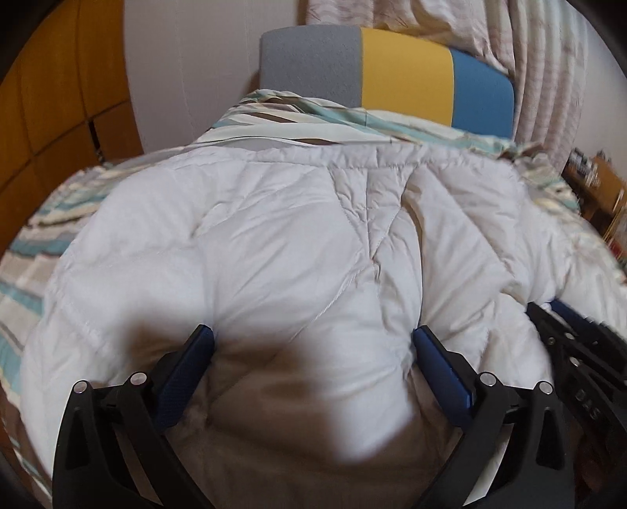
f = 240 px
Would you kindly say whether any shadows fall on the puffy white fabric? Yes, dark shadows near the bottom.
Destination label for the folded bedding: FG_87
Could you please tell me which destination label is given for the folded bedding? The destination label for the folded bedding is FG_87.
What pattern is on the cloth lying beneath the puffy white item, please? Multicoloured stripes.
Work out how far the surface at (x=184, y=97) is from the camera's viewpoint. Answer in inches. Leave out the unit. 38.3
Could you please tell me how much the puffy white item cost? Sorry, the photo can't show that.
